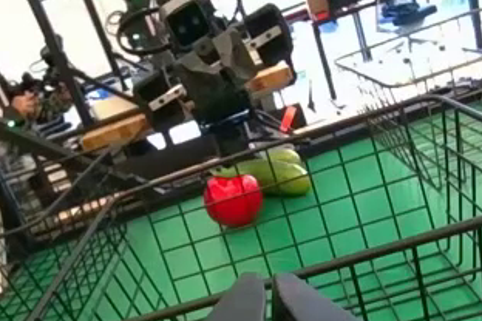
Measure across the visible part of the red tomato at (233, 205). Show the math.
True span ≈ 5.8 cm
Edge pixels: (233, 178), (233, 226)
Apparent span = 226 − 178 = 48 px
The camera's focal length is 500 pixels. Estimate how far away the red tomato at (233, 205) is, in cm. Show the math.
Depth = focal length × true span / apparent span = 500 × 5.8 / 48 = 60.4 cm
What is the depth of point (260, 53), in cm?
55.4
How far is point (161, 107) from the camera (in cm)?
55.2
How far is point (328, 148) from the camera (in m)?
0.766
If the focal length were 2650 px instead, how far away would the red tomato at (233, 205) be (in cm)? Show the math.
Depth = focal length × true span / apparent span = 2650 × 5.8 / 48 = 320.2 cm
